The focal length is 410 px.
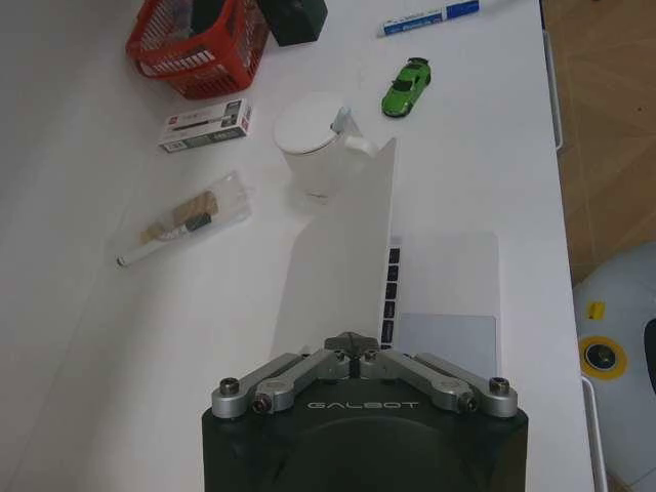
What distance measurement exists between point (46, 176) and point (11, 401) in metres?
0.27

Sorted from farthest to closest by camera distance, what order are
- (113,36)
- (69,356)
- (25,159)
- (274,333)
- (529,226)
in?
1. (113,36)
2. (69,356)
3. (25,159)
4. (274,333)
5. (529,226)

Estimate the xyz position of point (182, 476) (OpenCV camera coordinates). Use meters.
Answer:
(-0.143, 0.220, 0.390)

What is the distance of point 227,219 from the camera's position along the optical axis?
20.23 inches

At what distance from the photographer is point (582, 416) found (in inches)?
11.86

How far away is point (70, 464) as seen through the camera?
0.44 meters

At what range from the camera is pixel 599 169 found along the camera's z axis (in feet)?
3.67

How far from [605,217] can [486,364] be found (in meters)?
0.96

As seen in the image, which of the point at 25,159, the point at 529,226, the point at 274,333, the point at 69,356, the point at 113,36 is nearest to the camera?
the point at 529,226

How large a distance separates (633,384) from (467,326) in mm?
497

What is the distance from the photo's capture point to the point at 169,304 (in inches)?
19.57

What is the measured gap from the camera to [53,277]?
0.51 m

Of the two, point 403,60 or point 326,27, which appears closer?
point 403,60

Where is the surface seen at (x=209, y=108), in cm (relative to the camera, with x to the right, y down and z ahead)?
(-18.3, -21.9, 61.3)

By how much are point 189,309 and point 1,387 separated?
218 mm

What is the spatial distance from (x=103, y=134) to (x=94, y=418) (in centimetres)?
38.2

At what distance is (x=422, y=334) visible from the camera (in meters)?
0.36

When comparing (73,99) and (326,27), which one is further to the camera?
(326,27)

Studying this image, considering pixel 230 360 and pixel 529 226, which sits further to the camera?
pixel 230 360

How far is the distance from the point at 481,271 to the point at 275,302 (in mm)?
216

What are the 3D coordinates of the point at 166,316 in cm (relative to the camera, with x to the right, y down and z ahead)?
(-19.9, 7.9, 49.1)

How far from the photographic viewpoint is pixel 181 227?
1.721 feet

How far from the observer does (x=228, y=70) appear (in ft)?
1.96
